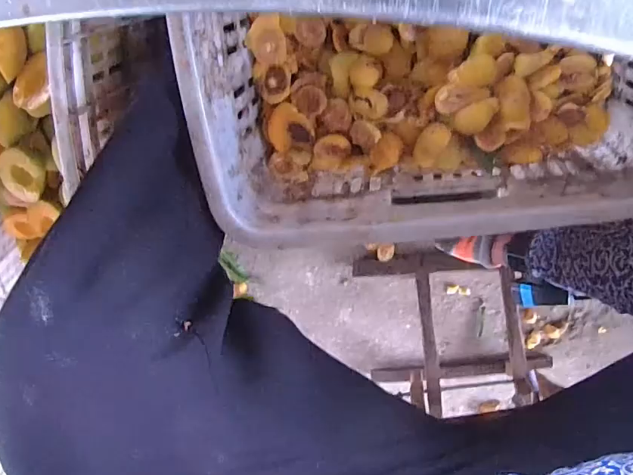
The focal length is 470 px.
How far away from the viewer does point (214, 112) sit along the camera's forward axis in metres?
0.318

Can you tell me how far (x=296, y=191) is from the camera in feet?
1.299

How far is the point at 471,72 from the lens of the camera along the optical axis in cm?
32.5

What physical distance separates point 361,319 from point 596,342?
0.413 m

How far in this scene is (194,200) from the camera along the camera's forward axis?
0.343 meters

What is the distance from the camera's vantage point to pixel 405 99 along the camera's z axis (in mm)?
363

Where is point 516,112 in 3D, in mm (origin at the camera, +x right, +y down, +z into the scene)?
(158, -100, 340)

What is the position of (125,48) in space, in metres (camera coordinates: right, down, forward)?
(-0.200, -0.179, 0.413)

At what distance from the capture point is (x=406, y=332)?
2.408 feet

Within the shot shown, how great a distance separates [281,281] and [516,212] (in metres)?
0.462

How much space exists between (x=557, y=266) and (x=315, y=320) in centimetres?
44.7

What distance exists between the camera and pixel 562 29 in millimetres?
93

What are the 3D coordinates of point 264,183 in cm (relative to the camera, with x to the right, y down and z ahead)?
(-4.5, -4.5, 39.7)

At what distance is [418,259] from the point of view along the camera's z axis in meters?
0.640

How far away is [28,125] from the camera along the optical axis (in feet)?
1.328
